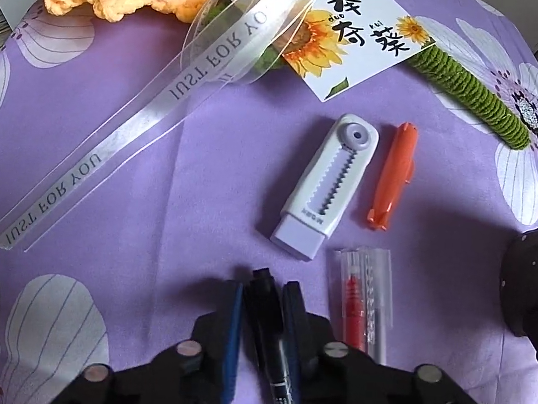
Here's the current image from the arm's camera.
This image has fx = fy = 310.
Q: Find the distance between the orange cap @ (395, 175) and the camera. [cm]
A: The orange cap @ (395, 175) sits about 14.3 cm away.
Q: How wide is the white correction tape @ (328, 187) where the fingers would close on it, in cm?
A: I'd say 2.4 cm.
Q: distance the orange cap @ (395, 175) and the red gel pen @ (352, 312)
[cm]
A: approx 7.0 cm
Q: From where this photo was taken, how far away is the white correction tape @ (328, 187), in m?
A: Around 0.132 m.
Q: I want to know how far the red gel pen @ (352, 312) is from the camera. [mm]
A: 126 mm.
